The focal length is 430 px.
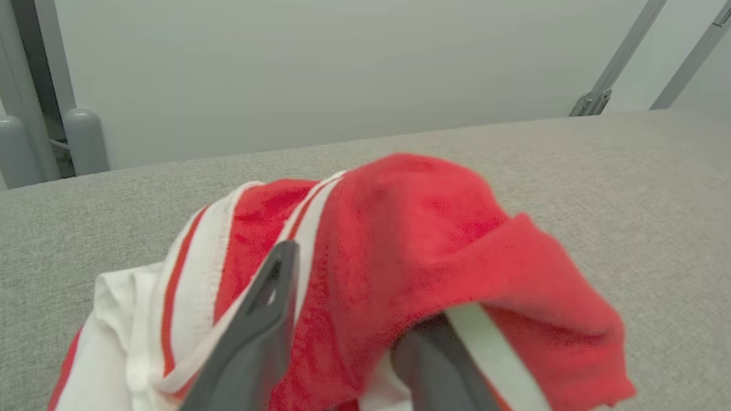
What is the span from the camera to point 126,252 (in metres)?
0.22

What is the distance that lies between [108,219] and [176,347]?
0.523 feet

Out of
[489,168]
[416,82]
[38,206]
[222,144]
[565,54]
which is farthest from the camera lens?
[565,54]

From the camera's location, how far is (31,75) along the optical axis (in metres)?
0.45

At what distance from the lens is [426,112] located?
806 mm

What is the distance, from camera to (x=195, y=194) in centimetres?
27.0

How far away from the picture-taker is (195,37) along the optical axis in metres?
0.51

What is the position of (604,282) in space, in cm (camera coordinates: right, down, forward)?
(14.8, 4.8, 27.0)

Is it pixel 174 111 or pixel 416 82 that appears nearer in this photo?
pixel 174 111

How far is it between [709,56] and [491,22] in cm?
45.6

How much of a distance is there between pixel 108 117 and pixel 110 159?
0.06 m

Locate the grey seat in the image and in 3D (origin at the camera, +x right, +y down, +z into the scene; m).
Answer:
(707, 228), at (0.274, 0.019, 0.349)

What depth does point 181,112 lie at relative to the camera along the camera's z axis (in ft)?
1.85

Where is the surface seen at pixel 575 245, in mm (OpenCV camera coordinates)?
(140, 27, 291)

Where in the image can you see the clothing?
(418, 218)

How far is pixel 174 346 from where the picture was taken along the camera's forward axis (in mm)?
114

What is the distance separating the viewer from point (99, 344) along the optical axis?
0.12 metres

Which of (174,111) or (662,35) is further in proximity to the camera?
(662,35)

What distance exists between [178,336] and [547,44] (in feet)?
2.94
